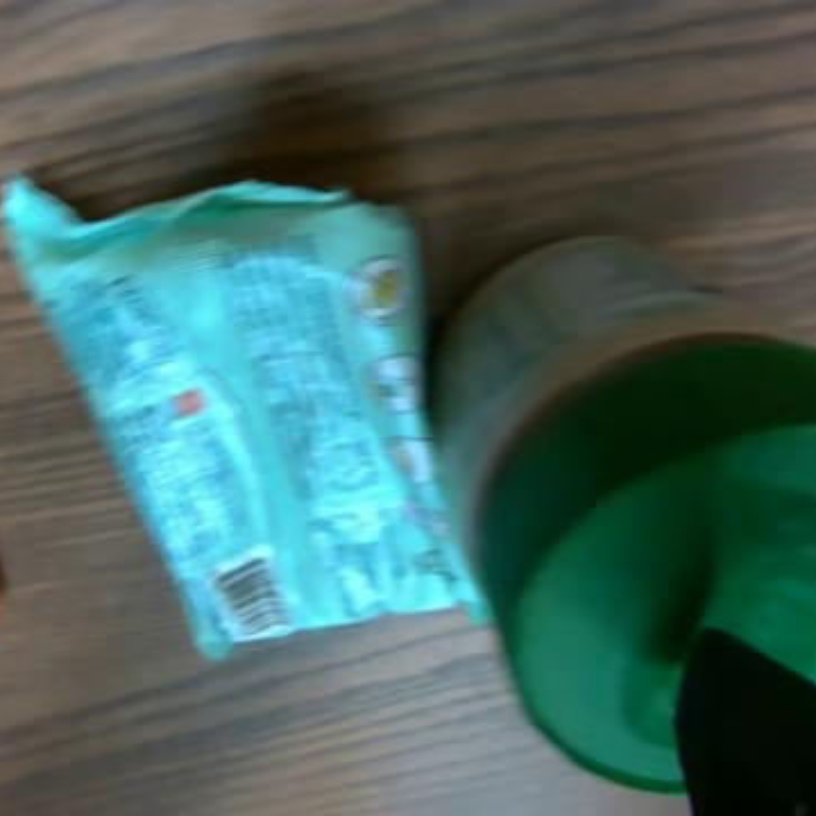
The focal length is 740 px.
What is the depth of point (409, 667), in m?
0.21
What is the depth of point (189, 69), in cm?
14.1
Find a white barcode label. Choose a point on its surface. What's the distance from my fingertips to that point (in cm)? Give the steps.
Where the fingertips would meet: at (301, 671), depth ≈ 9.5 cm
White barcode label: at (248, 590), depth ≈ 17.7 cm
Ahead = object depth − fingertip depth = 17.7 − 9.5 = 8.2 cm
Right of the fingertips ≈ -1.4 cm
Down from the fingertips ≈ 1.0 cm
Straight-line distance = √(ahead² + right² + down²) = √(8.2² + (-1.4)² + 1.0²) = 8.4 cm
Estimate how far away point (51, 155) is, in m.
0.15
